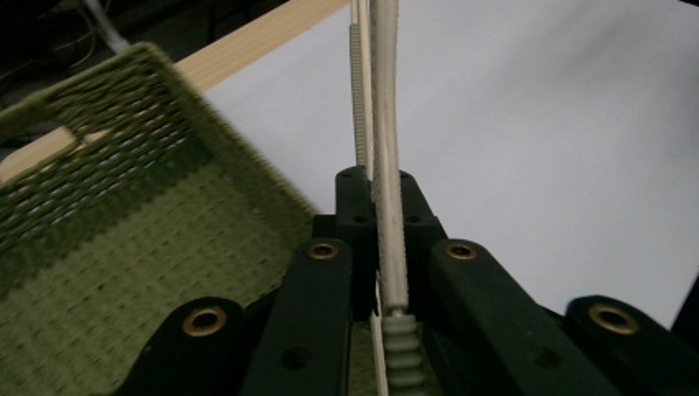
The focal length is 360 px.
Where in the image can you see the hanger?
(384, 205)

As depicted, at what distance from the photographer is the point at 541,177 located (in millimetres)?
356

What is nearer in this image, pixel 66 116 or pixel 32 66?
pixel 66 116

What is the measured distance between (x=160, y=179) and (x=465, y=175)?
0.306 meters

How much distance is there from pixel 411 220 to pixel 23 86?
183.5 centimetres

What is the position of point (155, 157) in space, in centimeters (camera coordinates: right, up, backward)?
(-19.6, 4.1, -36.1)

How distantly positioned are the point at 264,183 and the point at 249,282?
0.331 feet

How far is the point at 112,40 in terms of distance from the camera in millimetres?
1382

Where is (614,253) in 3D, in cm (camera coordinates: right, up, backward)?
(23.3, -4.8, -31.3)

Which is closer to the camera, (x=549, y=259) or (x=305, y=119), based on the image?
(x=549, y=259)

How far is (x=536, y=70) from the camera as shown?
43.8cm

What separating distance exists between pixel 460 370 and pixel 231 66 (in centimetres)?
49.3

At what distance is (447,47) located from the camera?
1.521 ft

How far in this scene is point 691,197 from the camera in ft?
1.123

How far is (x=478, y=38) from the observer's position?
1.544 ft

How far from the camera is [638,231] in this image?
324mm

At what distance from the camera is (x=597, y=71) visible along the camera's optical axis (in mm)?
436

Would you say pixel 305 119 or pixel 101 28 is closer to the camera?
pixel 305 119
